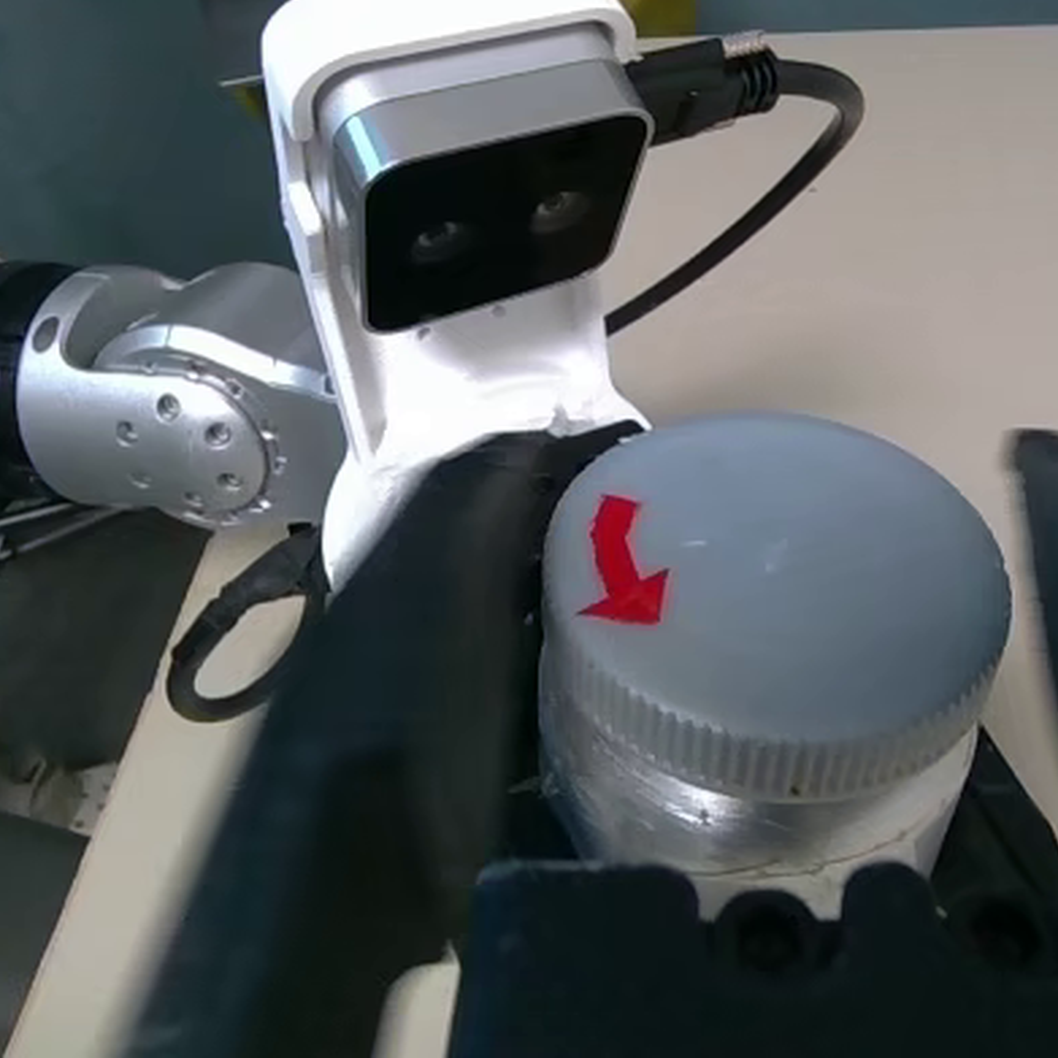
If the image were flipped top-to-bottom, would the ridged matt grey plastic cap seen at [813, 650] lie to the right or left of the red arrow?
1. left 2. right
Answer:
2
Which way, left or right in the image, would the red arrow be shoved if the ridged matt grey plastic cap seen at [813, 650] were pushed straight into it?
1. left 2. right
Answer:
1
